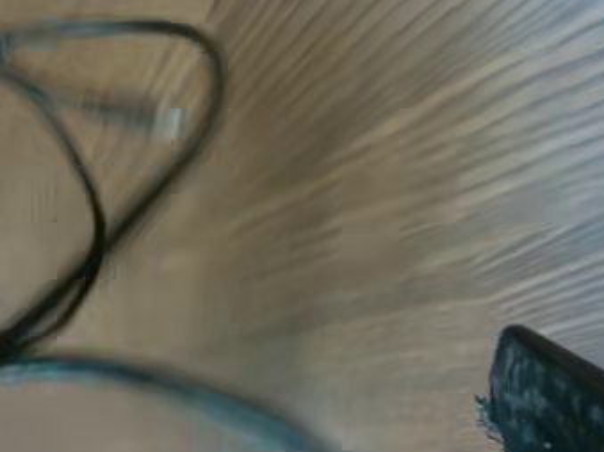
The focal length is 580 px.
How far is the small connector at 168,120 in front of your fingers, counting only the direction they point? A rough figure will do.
Approximately 308mm.

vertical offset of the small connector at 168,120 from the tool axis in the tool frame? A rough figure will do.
Down by 86mm.

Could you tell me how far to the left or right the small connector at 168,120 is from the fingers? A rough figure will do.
Left by 41mm.

